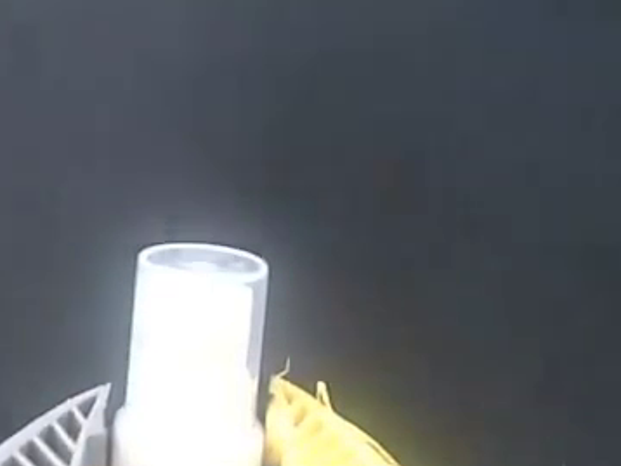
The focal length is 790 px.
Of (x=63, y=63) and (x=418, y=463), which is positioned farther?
(x=63, y=63)

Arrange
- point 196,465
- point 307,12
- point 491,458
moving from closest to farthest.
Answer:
point 196,465, point 491,458, point 307,12

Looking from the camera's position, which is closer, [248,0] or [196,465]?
[196,465]

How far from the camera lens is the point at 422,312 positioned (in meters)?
0.347

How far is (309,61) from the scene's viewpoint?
1.314 ft

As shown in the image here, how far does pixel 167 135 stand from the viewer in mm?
395

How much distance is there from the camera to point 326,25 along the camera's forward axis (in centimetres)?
40.8

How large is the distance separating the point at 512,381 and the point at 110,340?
0.177m

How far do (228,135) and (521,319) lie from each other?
161 millimetres

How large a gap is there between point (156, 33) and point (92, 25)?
0.131ft

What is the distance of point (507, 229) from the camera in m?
0.361

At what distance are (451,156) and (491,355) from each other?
3.76 inches

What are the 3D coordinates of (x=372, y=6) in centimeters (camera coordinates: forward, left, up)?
(41.1, -3.0, 11.3)

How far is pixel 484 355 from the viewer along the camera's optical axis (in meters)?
0.338

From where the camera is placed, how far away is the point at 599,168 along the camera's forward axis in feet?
1.204

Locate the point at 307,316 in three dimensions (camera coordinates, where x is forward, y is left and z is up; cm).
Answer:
(35.0, 0.1, -3.7)

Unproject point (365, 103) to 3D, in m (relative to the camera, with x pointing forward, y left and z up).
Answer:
(0.389, -0.026, 0.062)

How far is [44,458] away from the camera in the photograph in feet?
0.351

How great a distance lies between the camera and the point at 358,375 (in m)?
0.338

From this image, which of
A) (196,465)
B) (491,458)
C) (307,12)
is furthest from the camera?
(307,12)

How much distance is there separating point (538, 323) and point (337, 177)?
10.9 cm

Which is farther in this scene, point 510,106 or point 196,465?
point 510,106

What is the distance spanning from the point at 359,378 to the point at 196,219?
10.9cm
